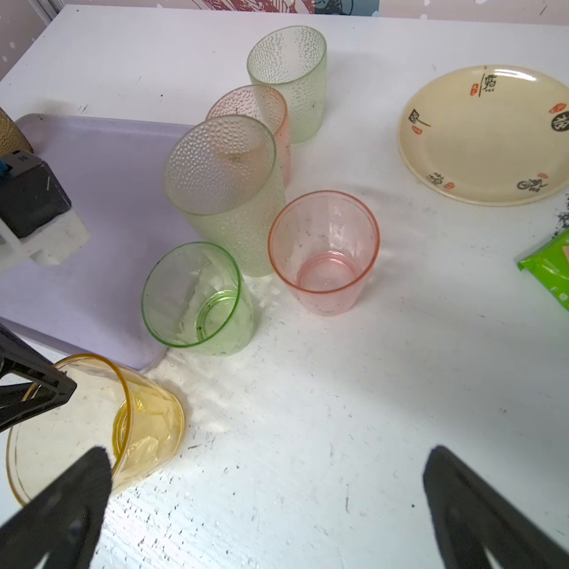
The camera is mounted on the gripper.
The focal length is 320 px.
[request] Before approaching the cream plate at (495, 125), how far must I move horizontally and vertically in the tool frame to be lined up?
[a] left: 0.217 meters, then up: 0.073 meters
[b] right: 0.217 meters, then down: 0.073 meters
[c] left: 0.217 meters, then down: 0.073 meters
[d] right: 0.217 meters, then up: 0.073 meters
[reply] [d]
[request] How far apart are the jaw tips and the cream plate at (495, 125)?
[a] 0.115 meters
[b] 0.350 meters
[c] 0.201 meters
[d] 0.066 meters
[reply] [b]
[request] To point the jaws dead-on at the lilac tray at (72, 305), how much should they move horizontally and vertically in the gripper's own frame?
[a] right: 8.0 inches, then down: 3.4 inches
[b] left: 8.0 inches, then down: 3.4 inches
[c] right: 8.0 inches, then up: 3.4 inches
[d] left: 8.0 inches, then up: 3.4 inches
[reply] [b]
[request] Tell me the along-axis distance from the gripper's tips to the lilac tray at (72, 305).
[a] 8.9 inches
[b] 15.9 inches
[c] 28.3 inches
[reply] [a]
